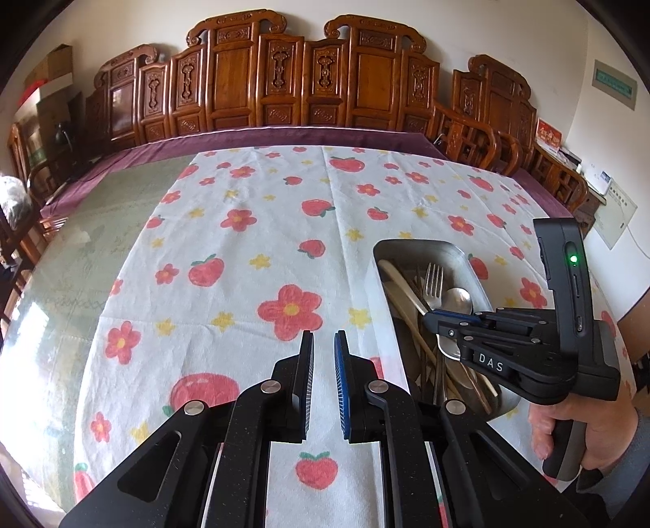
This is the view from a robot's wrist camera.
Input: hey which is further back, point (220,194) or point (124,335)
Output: point (220,194)
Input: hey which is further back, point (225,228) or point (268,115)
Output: point (268,115)
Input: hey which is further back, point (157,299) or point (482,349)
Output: point (157,299)
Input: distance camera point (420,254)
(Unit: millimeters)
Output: 293 mm
